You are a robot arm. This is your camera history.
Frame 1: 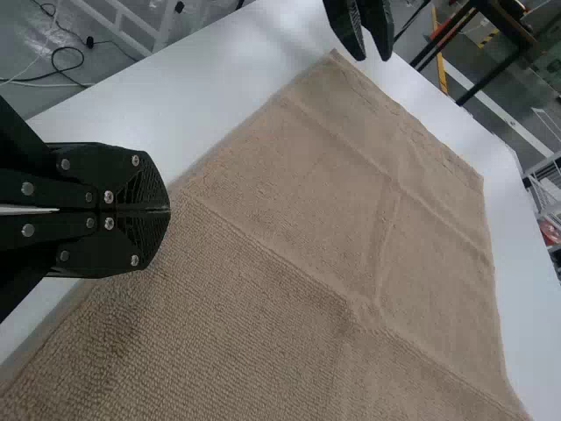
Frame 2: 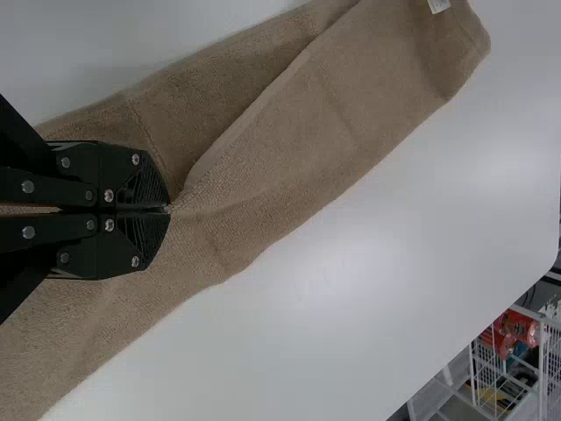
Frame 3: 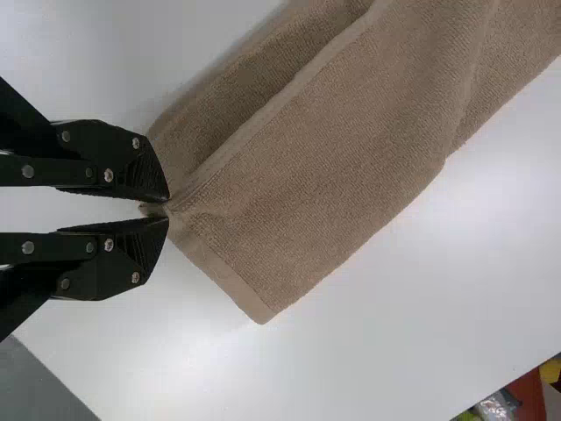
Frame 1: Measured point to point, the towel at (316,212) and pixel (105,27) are 167.2 centimeters apart.
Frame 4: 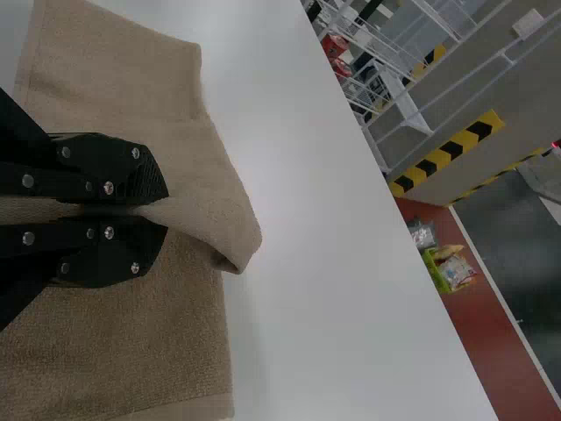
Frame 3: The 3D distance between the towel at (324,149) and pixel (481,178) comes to 16.9 centimeters.
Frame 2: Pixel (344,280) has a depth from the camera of 41.4 centimeters.
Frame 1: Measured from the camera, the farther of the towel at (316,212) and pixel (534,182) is pixel (534,182).
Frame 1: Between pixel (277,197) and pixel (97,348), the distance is 16.4 centimeters.
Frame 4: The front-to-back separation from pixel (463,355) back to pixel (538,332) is 229.1 centimeters.
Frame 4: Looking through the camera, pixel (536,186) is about 560.0 centimeters away.
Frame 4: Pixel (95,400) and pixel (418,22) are 265.3 centimeters apart.
